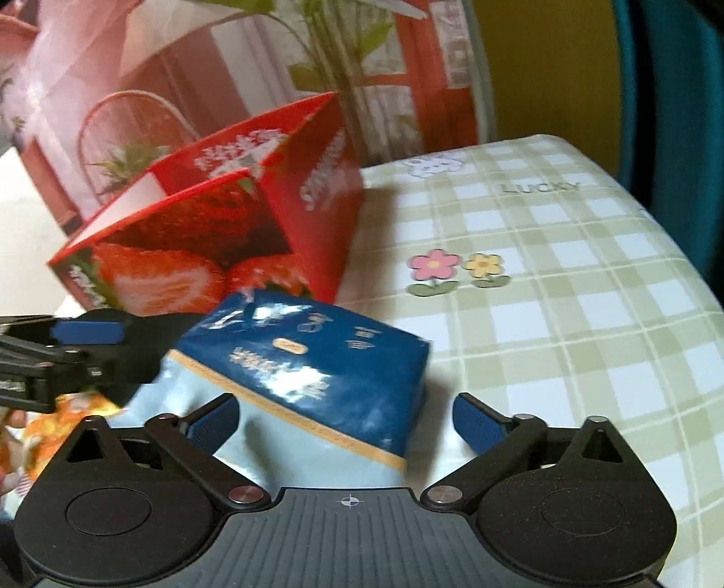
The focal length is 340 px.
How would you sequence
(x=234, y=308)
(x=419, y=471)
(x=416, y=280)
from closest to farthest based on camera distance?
(x=419, y=471) < (x=234, y=308) < (x=416, y=280)

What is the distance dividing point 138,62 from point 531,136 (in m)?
0.714

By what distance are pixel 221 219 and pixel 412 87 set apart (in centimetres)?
42.4

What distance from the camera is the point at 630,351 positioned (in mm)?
153

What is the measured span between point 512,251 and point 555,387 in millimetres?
126

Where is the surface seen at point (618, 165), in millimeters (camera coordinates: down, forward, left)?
(-272, 414, -486)

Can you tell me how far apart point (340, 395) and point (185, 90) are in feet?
1.983

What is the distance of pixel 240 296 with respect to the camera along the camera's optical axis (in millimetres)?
217

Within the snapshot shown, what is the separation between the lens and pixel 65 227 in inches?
30.63

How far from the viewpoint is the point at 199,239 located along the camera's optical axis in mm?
202

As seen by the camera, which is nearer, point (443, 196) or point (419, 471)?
point (419, 471)

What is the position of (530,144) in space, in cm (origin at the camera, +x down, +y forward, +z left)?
(-24.2, 38.0, -25.6)

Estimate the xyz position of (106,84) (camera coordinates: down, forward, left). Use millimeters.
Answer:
(-474, 427, 492)

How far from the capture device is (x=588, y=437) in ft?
0.219

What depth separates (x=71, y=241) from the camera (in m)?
0.291

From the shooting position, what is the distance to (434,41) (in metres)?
0.356

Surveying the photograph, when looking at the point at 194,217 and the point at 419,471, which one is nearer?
the point at 419,471

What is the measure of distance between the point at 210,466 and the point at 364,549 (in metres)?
0.039

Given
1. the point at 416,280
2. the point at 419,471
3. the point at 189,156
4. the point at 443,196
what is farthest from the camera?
the point at 189,156

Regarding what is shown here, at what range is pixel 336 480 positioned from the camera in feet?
0.435

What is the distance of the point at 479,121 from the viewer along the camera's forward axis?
44.4cm

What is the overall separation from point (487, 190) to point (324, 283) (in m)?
0.211

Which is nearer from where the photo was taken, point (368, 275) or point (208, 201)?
point (208, 201)
